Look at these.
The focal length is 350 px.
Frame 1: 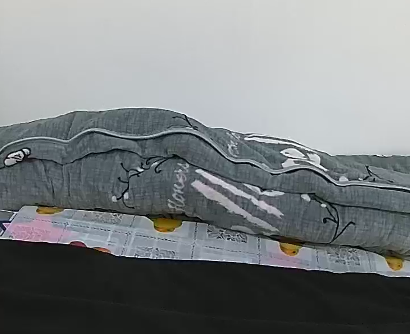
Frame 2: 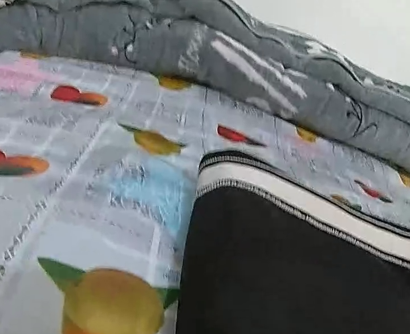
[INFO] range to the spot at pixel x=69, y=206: 23.3 cm
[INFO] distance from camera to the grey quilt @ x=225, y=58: 55.8 cm
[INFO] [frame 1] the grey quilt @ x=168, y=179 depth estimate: 66.8 cm
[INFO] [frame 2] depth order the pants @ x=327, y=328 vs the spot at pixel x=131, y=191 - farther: The spot at pixel x=131, y=191
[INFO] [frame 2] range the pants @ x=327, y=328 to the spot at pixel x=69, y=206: 18.8 cm
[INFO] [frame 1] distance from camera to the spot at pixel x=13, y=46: 92.5 cm
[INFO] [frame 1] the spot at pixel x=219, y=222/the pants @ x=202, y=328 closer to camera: The pants @ x=202, y=328
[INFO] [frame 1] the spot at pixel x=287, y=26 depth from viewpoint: 89.7 cm
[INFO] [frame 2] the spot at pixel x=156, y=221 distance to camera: 25.0 cm
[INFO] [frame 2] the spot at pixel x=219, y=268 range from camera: 19.6 cm
